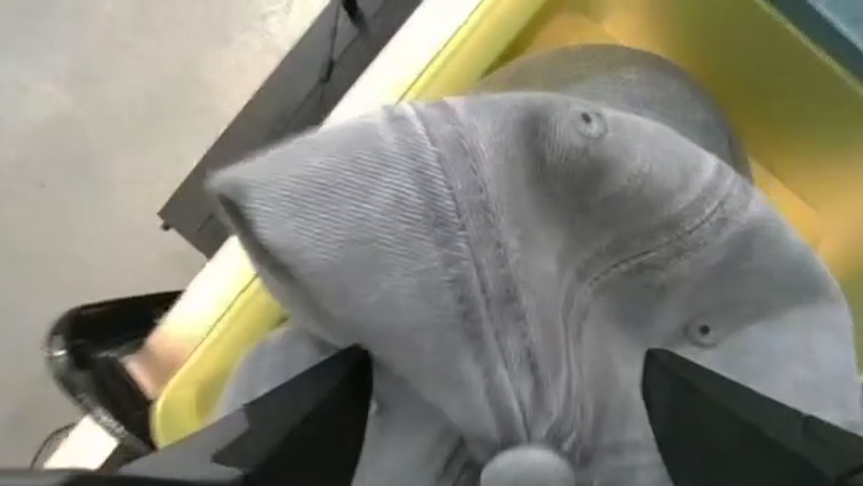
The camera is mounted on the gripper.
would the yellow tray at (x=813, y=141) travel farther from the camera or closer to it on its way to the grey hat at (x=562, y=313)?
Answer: closer
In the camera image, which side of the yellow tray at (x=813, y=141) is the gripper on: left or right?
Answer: left
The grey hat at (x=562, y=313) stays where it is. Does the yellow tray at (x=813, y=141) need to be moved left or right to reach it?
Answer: left
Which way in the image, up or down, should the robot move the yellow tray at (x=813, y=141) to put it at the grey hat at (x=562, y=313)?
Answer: down
